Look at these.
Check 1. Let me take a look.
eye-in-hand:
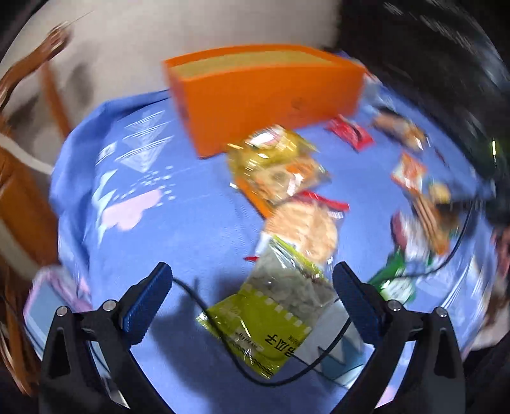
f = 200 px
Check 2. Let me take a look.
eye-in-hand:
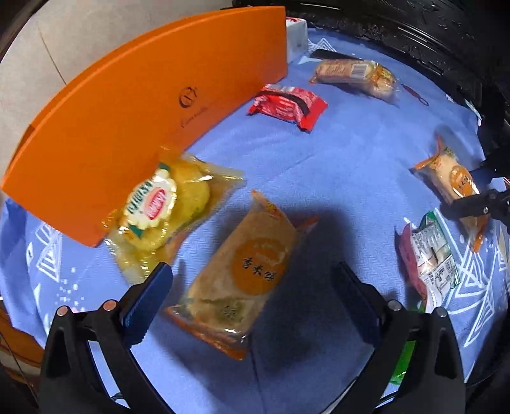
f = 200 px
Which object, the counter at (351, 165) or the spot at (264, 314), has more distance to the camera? counter at (351, 165)
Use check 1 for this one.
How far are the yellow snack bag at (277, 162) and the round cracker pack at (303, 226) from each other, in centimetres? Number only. 8.1
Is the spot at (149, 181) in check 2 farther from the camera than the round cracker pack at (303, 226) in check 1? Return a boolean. False
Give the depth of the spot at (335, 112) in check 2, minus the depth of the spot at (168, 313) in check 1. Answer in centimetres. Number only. 4.4
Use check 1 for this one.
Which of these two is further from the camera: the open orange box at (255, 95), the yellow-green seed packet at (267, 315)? open orange box
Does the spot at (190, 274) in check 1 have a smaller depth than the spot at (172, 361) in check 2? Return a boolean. False
